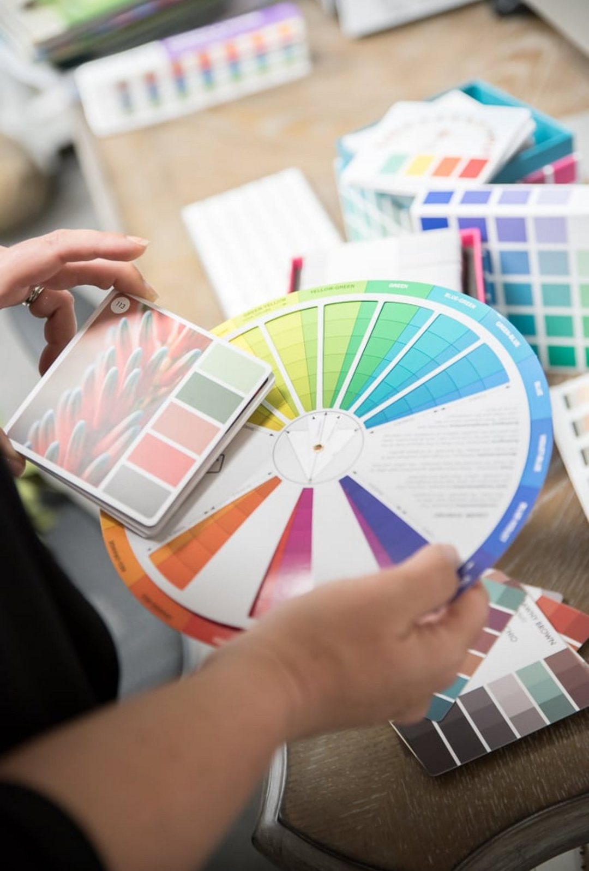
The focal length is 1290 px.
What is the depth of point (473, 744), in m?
0.622
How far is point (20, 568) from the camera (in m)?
0.508
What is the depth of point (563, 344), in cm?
76.4
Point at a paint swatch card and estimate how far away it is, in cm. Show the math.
Pixel: (138, 408)
Endpoints: (33, 461), (247, 354)
Apparent span = √((247 − 33)² + (461 − 354)²) = 239 px
Actual span ≈ 11.8 cm
Distance = focal length × actual span ÷ apparent span = 1290 × 11.8 ÷ 239 = 63.7 cm
